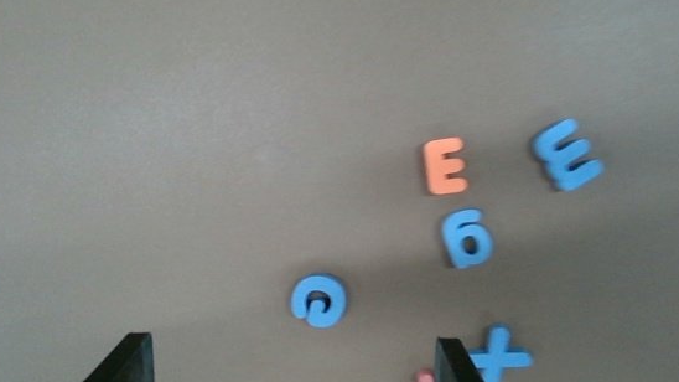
the orange letter height off gripper centerline, wrist view	up: 59 millimetres
TCP to the orange letter along tool axis	120 millimetres
required lateral move for the orange letter	right
